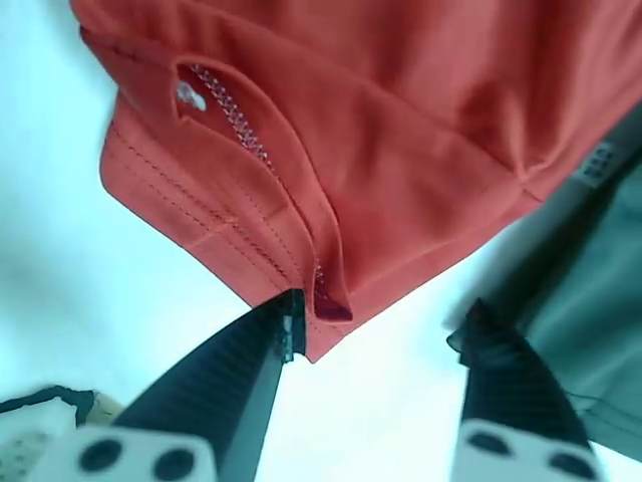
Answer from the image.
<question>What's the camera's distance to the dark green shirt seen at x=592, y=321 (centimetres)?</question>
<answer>about 14.9 centimetres</answer>
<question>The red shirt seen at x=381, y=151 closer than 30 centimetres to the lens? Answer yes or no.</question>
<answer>yes</answer>
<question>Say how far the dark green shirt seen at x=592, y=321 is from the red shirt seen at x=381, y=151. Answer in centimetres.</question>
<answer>about 8.9 centimetres</answer>
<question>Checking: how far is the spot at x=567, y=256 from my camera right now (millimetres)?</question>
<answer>about 146 millimetres</answer>
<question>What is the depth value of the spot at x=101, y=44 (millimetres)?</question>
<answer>about 126 millimetres</answer>
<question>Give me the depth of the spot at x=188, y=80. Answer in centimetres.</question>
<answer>about 13.3 centimetres</answer>
